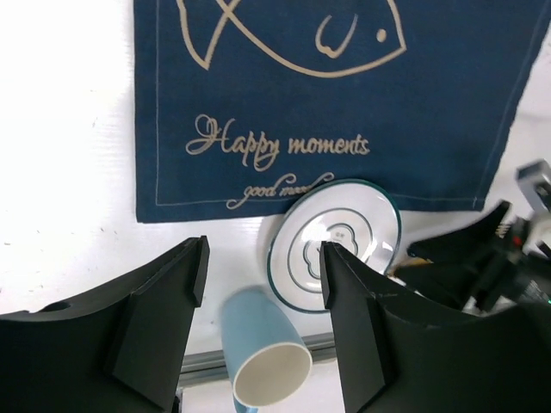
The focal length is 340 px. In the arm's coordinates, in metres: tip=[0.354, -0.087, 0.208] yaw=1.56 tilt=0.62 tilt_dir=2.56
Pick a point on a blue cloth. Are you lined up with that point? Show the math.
Blue cloth: pixel (269, 101)
Where the gripper would land if lowered vertically: (196, 156)
Error right in the picture ≈ 0.072 m
Error up in the picture ≈ 0.049 m
Picture right, in the arm's axes = (cos(yaw), sin(yaw)) = (cos(1.56), sin(1.56)) = (0.011, 1.000)
Picture up, in the arm's axes = (-sin(yaw), cos(yaw)) = (-1.000, 0.011)
Move = error right · picture right + error up · picture up = 0.072 · (0.011, 1.000) + 0.049 · (-1.000, 0.011) = (-0.048, 0.073) m
New position = tip + move = (0.354, -0.087) + (-0.048, 0.073) = (0.306, -0.014) m
Length of the move = √((-0.048)² + 0.073²) = 0.087 m
Lined up (within 0.02 m)? 0.087 ≥ 0.02, so no
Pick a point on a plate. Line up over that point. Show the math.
Plate: pixel (350, 212)
Where the gripper would land if lowered vertically: (196, 156)
Error right in the picture ≈ 0.178 m
Error up in the picture ≈ -0.082 m
Picture right, in the arm's axes = (cos(yaw), sin(yaw)) = (cos(1.56), sin(1.56)) = (0.011, 1.000)
Picture up, in the arm's axes = (-sin(yaw), cos(yaw)) = (-1.000, 0.011)
Move = error right · picture right + error up · picture up = 0.178 · (0.011, 1.000) + (-0.082) · (-1.000, 0.011) = (0.084, 0.177) m
New position = tip + move = (0.354, -0.087) + (0.084, 0.177) = (0.438, 0.090) m
Length of the move = √(0.084² + 0.177²) = 0.196 m
Lined up to begin with (within 0.02 m)? 0.196 ≥ 0.02, so no
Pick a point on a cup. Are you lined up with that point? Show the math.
Cup: pixel (269, 359)
Where the gripper would land if lowered vertically: (196, 156)
Error right in the picture ≈ 0.052 m
Error up in the picture ≈ -0.213 m
Picture right, in the arm's axes = (cos(yaw), sin(yaw)) = (cos(1.56), sin(1.56)) = (0.011, 1.000)
Picture up, in the arm's axes = (-sin(yaw), cos(yaw)) = (-1.000, 0.011)
Move = error right · picture right + error up · picture up = 0.052 · (0.011, 1.000) + (-0.213) · (-1.000, 0.011) = (0.214, 0.050) m
New position = tip + move = (0.354, -0.087) + (0.214, 0.050) = (0.568, -0.037) m
Length of the move = √(0.214² + 0.050²) = 0.220 m
Lined up (within 0.02 m)? 0.220 ≥ 0.02, so no
